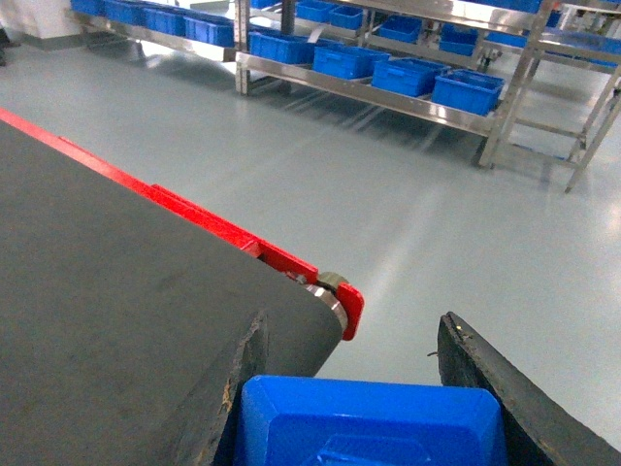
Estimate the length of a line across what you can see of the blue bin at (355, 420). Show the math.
Physical size ≈ 4.5 cm
Opposite edges: (239, 420), (502, 420)
Size in the image = 502 - 239 = 263 px
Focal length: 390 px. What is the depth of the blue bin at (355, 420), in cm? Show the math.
Distance from the camera = focal length * physical size / size in the image = 390 * 4.5 / 263 = 6.7 cm
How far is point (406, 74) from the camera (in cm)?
248.6
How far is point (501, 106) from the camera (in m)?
2.389
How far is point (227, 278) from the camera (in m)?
0.491
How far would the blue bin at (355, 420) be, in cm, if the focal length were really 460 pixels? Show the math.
Distance from the camera = focal length * physical size / size in the image = 460 * 4.5 / 263 = 7.9 cm
